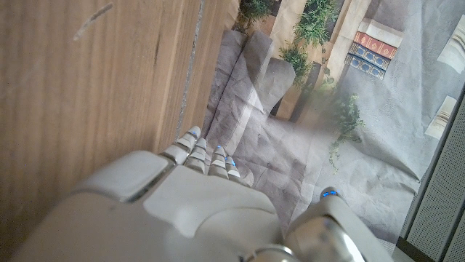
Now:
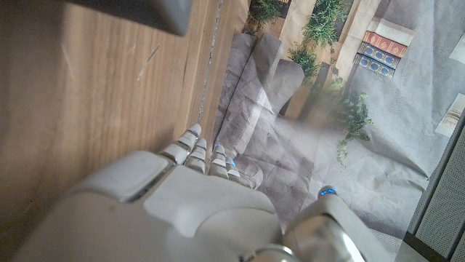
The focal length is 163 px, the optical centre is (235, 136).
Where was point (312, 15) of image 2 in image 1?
[303, 14]
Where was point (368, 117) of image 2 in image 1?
[360, 118]
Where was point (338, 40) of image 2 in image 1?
[329, 40]
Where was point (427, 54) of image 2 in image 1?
[416, 56]
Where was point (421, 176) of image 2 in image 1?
[412, 179]
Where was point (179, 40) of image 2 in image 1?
[146, 9]
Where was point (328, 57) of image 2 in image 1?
[319, 57]
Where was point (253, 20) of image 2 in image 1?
[243, 17]
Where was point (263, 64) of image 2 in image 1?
[253, 62]
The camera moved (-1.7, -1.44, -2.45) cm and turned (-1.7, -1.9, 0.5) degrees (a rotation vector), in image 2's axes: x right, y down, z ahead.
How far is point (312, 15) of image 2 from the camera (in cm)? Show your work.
In image 1: (303, 14)
Lens distortion: small, but non-square pixels can throw off triangulation
Depth: about 50.4 cm
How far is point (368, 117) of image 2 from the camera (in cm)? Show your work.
In image 1: (360, 118)
Lens distortion: small
With the camera's turn undone = (360, 118) rotated by (1.7, 1.9, -0.5) degrees = (369, 111)
Shift in y = 111 - 117 = -6 px, too small to triangulate
Depth: about 54.1 cm
